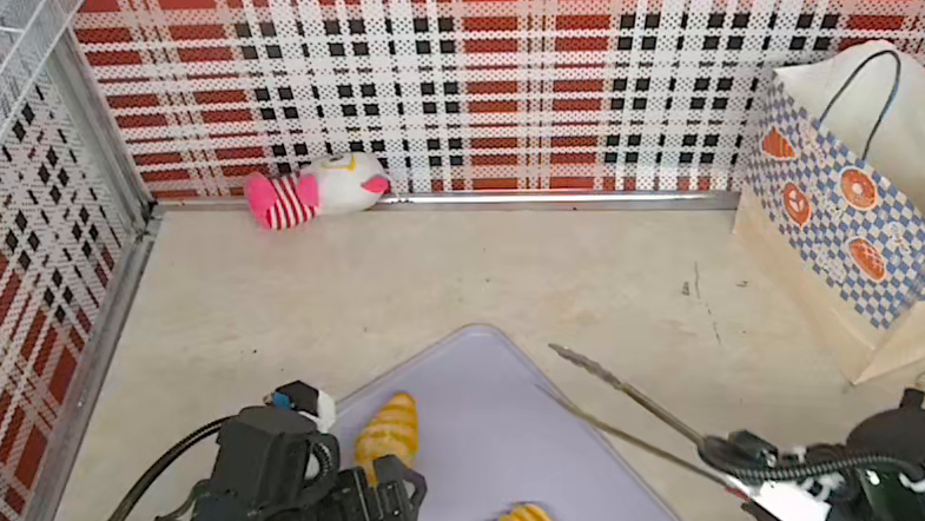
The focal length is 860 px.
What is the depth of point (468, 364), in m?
1.057
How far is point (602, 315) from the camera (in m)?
1.113
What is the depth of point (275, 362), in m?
1.059
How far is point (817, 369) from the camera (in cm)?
105.2
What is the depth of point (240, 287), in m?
1.164
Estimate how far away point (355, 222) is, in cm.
119.5
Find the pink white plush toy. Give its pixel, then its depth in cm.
(277, 200), 115.1 cm
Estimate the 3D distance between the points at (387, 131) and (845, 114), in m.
0.602
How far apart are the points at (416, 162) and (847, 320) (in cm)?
62.4
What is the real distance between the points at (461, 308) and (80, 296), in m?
0.497
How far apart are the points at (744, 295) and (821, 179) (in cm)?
22.4
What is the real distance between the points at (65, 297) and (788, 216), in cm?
90.5
